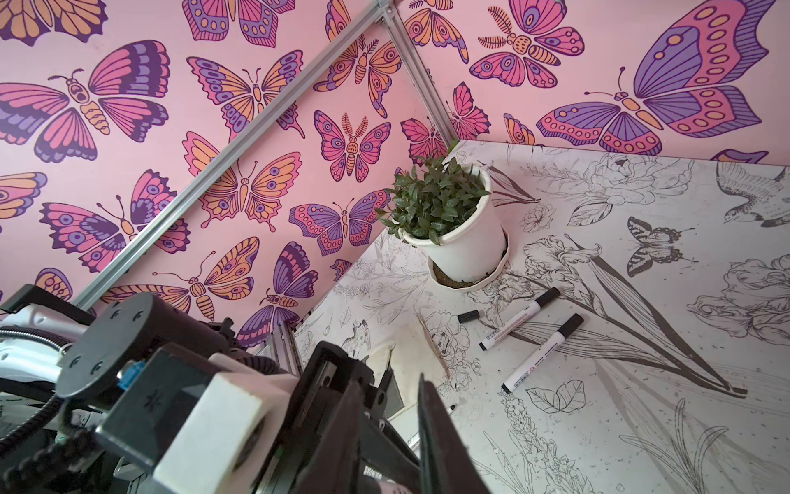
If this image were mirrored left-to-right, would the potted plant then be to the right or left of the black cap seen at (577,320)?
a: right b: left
a
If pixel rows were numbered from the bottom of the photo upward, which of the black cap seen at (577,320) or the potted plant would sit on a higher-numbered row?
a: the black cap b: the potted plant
b
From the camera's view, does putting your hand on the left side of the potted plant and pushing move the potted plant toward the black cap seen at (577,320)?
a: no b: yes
b
